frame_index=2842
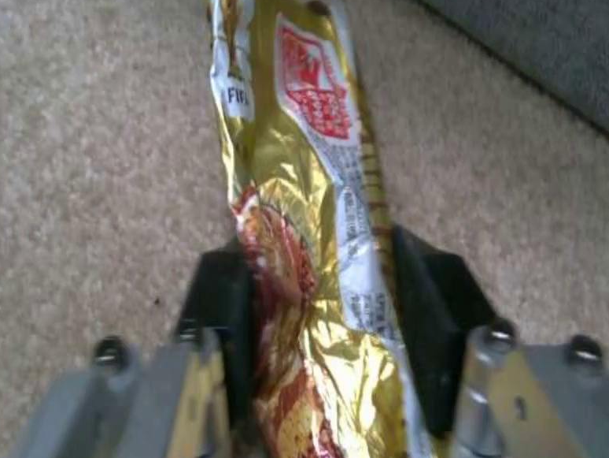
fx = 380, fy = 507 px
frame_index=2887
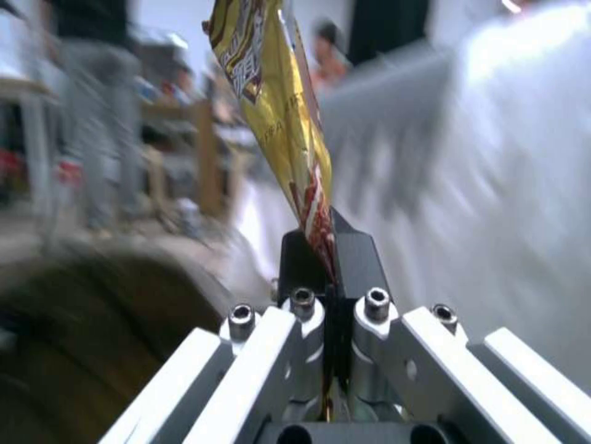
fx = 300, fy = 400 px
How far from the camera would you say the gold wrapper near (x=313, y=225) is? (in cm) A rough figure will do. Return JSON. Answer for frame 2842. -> {"estimate_cm": 13}
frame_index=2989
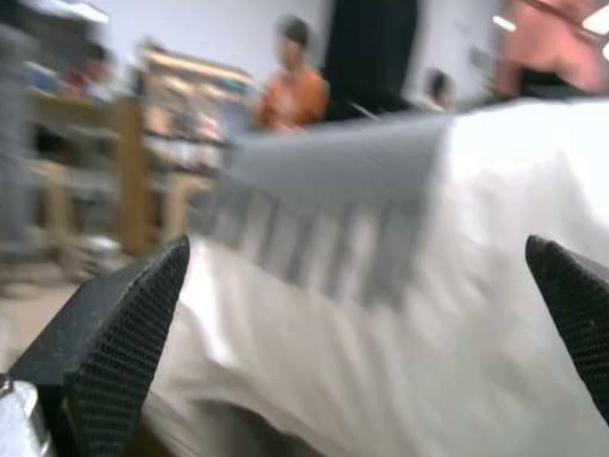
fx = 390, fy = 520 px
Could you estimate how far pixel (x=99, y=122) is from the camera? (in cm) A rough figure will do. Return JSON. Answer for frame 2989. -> {"estimate_cm": 239}
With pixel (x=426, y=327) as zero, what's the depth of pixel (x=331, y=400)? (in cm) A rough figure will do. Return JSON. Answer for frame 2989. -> {"estimate_cm": 7}
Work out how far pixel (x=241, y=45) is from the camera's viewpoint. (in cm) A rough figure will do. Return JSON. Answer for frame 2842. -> {"estimate_cm": 14}
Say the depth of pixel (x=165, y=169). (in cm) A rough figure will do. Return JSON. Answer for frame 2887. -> {"estimate_cm": 173}
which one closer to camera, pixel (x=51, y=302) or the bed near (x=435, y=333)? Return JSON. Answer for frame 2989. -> {"estimate": "bed near (x=435, y=333)"}
